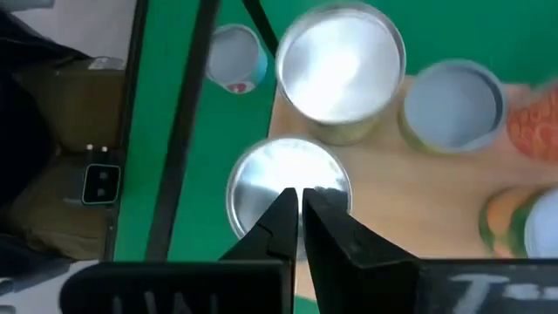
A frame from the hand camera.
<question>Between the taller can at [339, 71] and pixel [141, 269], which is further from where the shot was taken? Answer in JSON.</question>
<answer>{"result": "taller can at [339, 71]"}</answer>
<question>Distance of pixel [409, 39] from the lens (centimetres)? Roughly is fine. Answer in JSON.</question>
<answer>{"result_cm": 28}</answer>
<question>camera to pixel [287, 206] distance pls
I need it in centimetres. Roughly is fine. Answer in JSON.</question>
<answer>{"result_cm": 9}</answer>
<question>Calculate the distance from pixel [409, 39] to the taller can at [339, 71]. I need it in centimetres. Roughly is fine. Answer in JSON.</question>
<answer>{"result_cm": 17}</answer>
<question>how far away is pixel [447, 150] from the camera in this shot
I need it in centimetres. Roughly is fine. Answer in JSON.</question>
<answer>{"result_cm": 19}</answer>
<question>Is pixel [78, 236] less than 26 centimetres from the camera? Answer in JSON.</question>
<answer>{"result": false}</answer>
